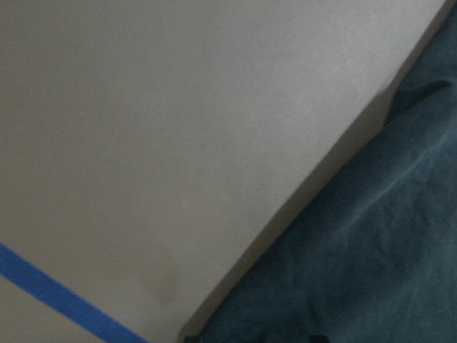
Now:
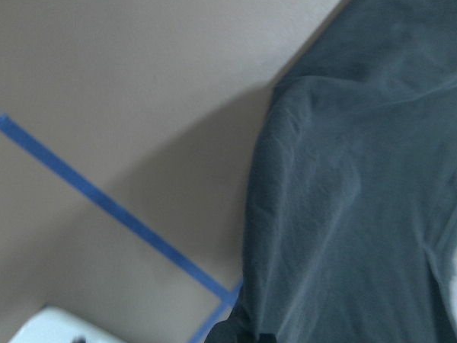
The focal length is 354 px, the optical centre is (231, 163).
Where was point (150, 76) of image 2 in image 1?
[203, 138]
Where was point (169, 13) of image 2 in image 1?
[231, 43]
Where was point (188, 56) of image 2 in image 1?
[257, 105]
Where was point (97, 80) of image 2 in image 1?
[123, 149]
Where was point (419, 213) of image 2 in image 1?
out of view
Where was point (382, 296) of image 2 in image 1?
out of view
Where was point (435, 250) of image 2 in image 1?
out of view
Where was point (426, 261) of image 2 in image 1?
out of view
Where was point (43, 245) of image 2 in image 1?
out of view
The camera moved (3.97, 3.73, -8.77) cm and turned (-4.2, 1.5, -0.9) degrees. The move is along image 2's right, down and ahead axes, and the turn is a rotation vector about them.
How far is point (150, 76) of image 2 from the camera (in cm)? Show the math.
In image 1: (203, 138)
Lens distortion: small
With the camera's turn undone = (203, 138) rotated by (4.2, -1.5, 0.9) degrees = (194, 111)
Disparity in x = 194 − 150 = 44 px
Pixels from centre = 194 − 231 = -37 px
Depth = (focal length × move right − pixels from centre × move ahead) / disparity = (354 × 3.97 − (-37) × (-8.77)) / 44 = (1405.38 − 324.49) / 44 = 1080.89 / 44 = 24.6 cm
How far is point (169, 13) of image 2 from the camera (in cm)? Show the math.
In image 1: (231, 43)
Lens distortion: small
With the camera's turn undone = (231, 43) rotated by (4.2, -1.5, 0.9) degrees = (224, 13)
Disparity in x = 224 − 169 = 55 px
Pixels from centre = 224 − 231 = -7 px
Depth = (focal length × move right − pixels from centre × move ahead) / disparity = (354 × 3.97 − (-7) × (-8.77)) / 55 = (1405.38 − 61.39) / 55 = 1343.99 / 55 = 24.4 cm
